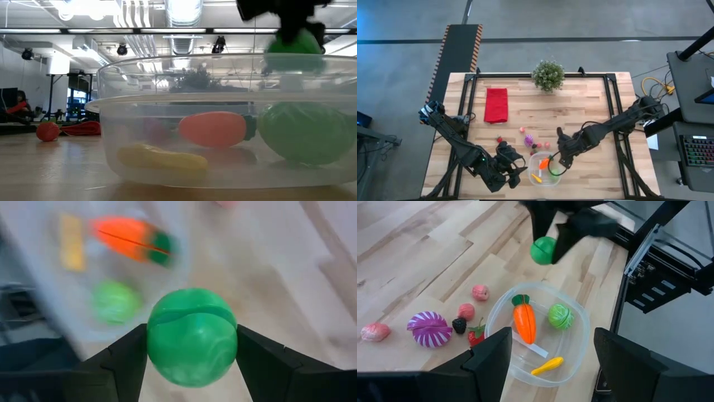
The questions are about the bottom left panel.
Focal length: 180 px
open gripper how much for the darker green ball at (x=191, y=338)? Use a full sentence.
Side to side, the width of the darker green ball at (x=191, y=338) is about 4 cm.
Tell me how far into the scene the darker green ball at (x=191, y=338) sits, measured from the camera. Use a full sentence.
In camera coordinates, the darker green ball at (x=191, y=338) has a depth of 8 cm.
